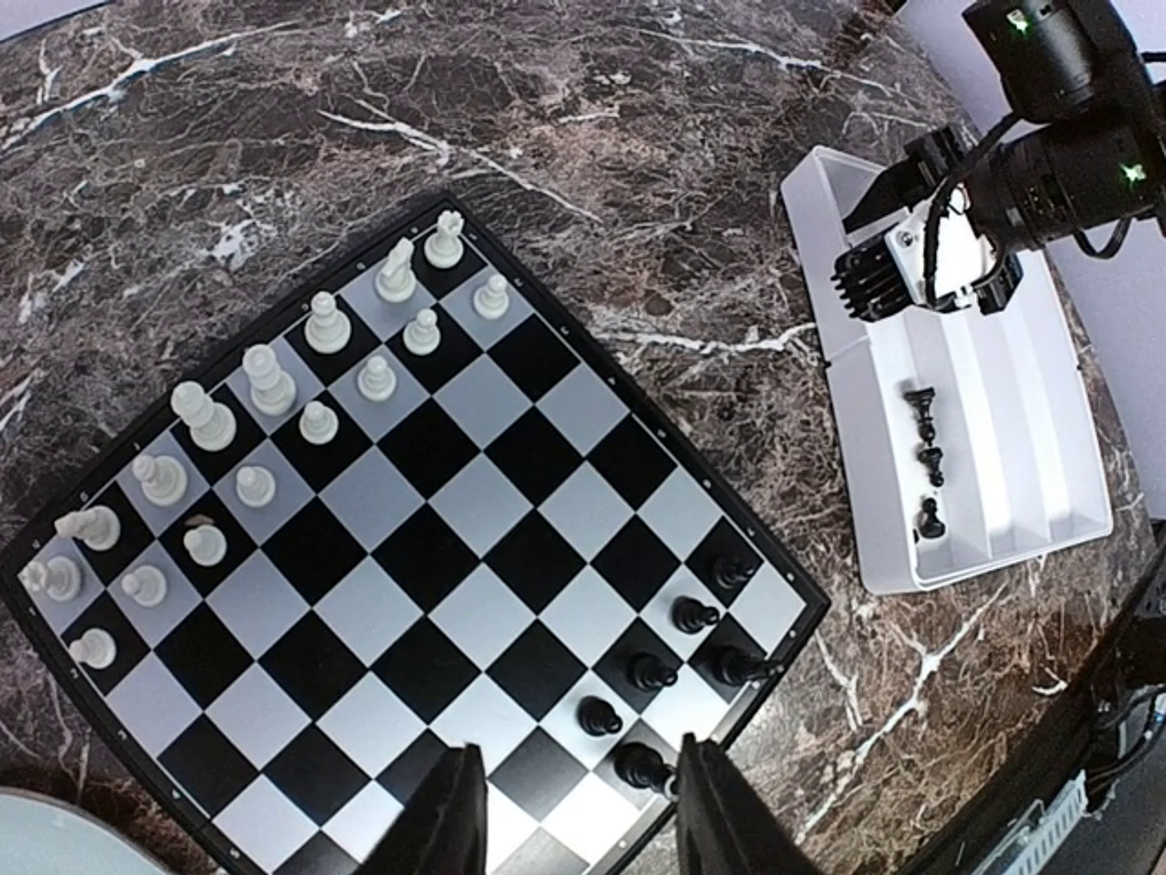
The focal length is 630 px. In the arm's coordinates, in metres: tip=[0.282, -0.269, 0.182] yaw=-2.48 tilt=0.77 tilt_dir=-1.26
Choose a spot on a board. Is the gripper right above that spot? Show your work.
Board: pixel (456, 573)
Going straight down, the gripper lands at: (459, 684)
Gap right in the picture ≈ -0.001 m
Gap up in the picture ≈ 0.045 m
Picture right, in the arm's axes = (cos(yaw), sin(yaw)) = (cos(-2.48), sin(-2.48)) = (-0.789, -0.614)
Picture up, in the arm's axes = (-sin(yaw), cos(yaw)) = (0.614, -0.789)
Move = gap right × picture right + gap up × picture up = -0.001 × (-0.789, -0.614) + 0.045 × (0.614, -0.789) = (0.028, -0.035) m
New position = tip + move = (0.282, -0.269) + (0.028, -0.035) = (0.310, -0.304) m
Distance to move = √(0.028² + (-0.035)²) = 0.045 m
Lined up (within 0.02 m)? 0.045 ≥ 0.02, so no
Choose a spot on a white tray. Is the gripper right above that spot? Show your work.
White tray: pixel (1022, 496)
Going straight down, the gripper lands at: (459, 684)
Gap right in the picture ≈ 0.377 m
Gap up in the picture ≈ 0.087 m
Picture right, in the arm's axes = (cos(yaw), sin(yaw)) = (cos(-2.48), sin(-2.48)) = (-0.789, -0.614)
Picture up, in the arm's axes = (-sin(yaw), cos(yaw)) = (0.614, -0.789)
Move = gap right × picture right + gap up × picture up = 0.377 × (-0.789, -0.614) + 0.087 × (0.614, -0.789) = (-0.244, -0.300) m
New position = tip + move = (0.282, -0.269) + (-0.244, -0.300) = (0.038, -0.569) m
Distance to move = √((-0.244)² + (-0.300)²) = 0.387 m
Lined up (within 0.02 m)? 0.387 ≥ 0.02, so no
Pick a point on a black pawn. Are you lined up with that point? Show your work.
Black pawn: pixel (689, 615)
Going straight down, the gripper lands at: (459, 684)
Gap right in the picture ≈ 0.097 m
Gap up in the picture ≈ 0.027 m
Picture right, in the arm's axes = (cos(yaw), sin(yaw)) = (cos(-2.48), sin(-2.48)) = (-0.789, -0.614)
Picture up, in the arm's axes = (-sin(yaw), cos(yaw)) = (0.614, -0.789)
Move = gap right × picture right + gap up × picture up = 0.097 × (-0.789, -0.614) + 0.027 × (0.614, -0.789) = (-0.060, -0.081) m
New position = tip + move = (0.282, -0.269) + (-0.060, -0.081) = (0.222, -0.350) m
Distance to move = √((-0.060)² + (-0.081)²) = 0.101 m
Lined up (within 0.02 m)? 0.101 ≥ 0.02, so no
